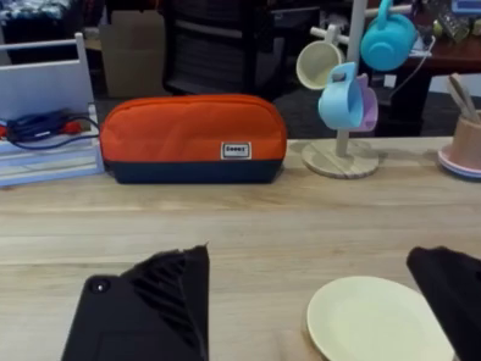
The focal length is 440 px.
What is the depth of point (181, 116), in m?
0.532
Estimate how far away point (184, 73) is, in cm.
204.9
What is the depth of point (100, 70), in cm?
318.6
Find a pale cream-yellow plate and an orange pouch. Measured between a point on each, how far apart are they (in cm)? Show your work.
Pale cream-yellow plate: at (374, 327), depth ≈ 37.0 cm
Orange pouch: at (205, 138), depth ≈ 54.0 cm
Gap across the image ≈ 23.7 cm
Depth gap = 54.0 - 37.0 = 17.0 cm
Total distance = sqrt(gap across the image^2 + depth gap^2) = sqrt(23.7^2 + 17.0^2) = 29.2 cm
